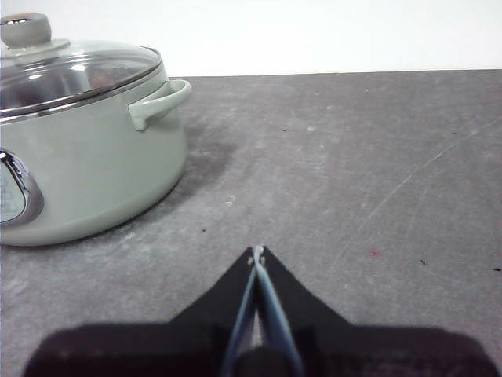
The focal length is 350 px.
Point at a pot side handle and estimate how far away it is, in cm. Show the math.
Location: (152, 105)
Opposite edges: (132, 119), (189, 83)
Span in the image = sqrt((189 - 132)^2 + (119 - 83)^2) = 67 px
Physical span: about 6.3 cm
Depth = focal length * physical span / span in the image = 350 * 6.3 / 67 = 32.9 cm
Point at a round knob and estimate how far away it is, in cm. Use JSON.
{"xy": [27, 29], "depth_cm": 31.9}
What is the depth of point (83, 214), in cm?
31.4
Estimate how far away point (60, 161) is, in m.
0.287
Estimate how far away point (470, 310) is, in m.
0.244
